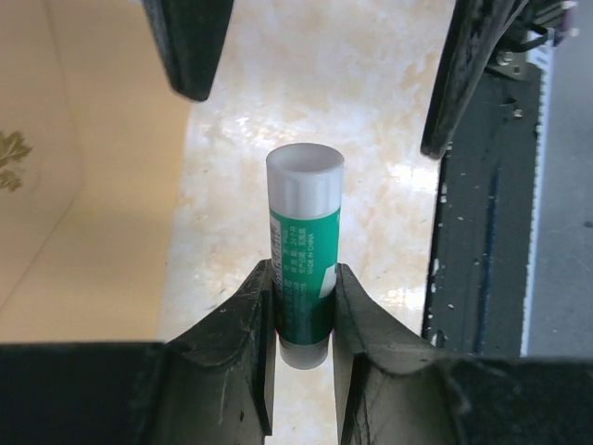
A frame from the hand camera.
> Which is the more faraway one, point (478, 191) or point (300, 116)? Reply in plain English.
Point (478, 191), by depth.
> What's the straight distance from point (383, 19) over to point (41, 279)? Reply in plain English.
About 12.0 inches, straight-line.
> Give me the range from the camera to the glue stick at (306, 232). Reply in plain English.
4.0 inches.
